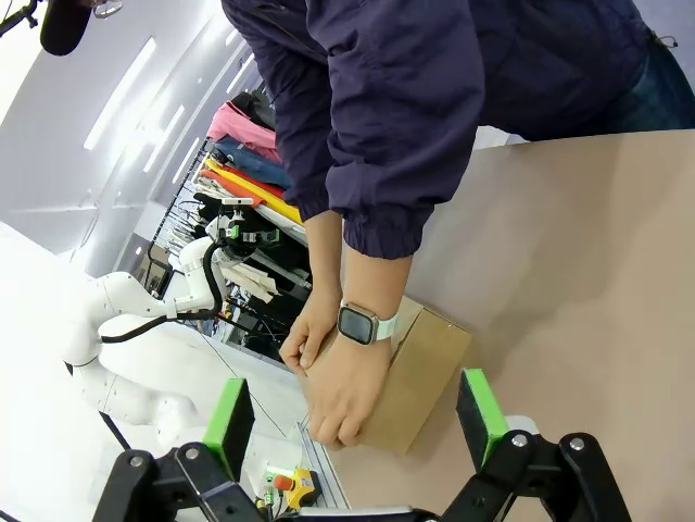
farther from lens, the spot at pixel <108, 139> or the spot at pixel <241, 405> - the spot at pixel <108, 139>
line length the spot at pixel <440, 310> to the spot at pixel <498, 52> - 35.2 centimetres
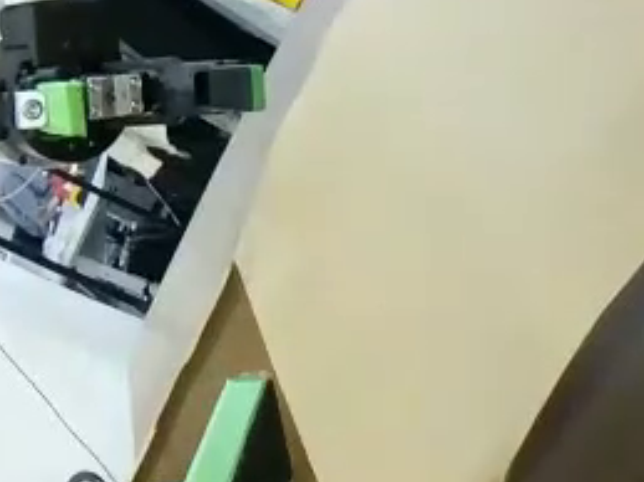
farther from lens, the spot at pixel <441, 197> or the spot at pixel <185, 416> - the spot at pixel <185, 416>
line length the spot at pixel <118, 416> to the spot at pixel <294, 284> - 173.2 centimetres
